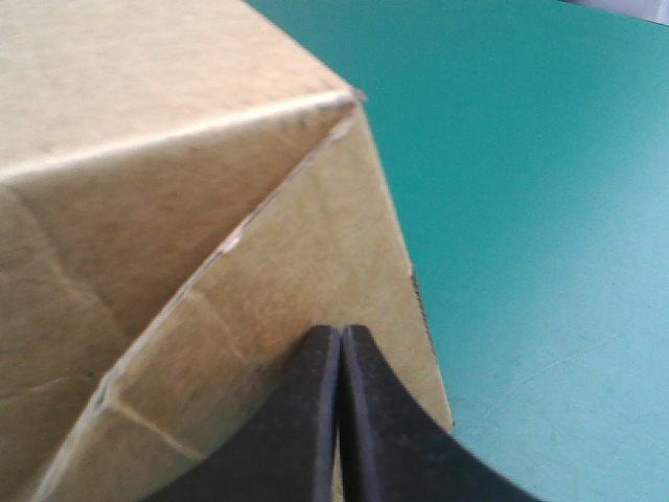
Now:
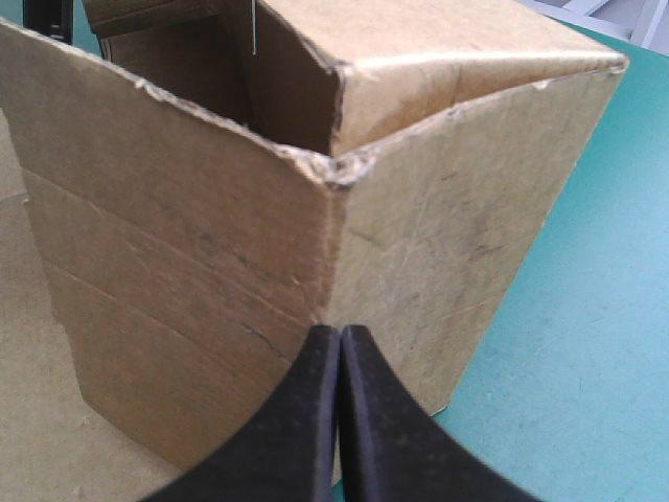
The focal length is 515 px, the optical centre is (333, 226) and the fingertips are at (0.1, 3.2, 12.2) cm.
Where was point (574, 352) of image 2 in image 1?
[546, 396]
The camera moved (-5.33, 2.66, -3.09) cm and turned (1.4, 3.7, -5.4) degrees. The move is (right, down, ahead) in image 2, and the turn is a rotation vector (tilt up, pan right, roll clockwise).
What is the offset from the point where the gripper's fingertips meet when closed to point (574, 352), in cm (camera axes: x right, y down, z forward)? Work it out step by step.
In image 1: (546, 396)
Lens distortion: small
Corrected for the turn = (546, 396) rotated by (-1.4, -3.7, 5.4) degrees = (493, 423)
Parallax in x = 493 - 574 = -81 px
Pixels from centre = 493 - 333 = 160 px
Depth = (focal length * move right - pixels from centre * move ahead) / parallax = (515 * (-5.33) - 160 * (-3.09)) / (-81) = (-2744.95 - (-494.4)) / (-81) = -2250.55 / (-81) = 27.8 cm
Right of the camera = (x - centre x) * depth / focal length = (574 - 333) * 27.8 / 515 = 13.0 cm
Down from the camera = (y - centre y) * depth / focal length = (352 - 226) * 27.8 / 515 = 6.8 cm
Offset = (right, down, depth) - fingertips = (13.0, 6.8, 27.8) - (0.1, 3.2, 12.2) = (12.9, 3.6, 15.6) cm
Would the fingertips close on that exact spot? no
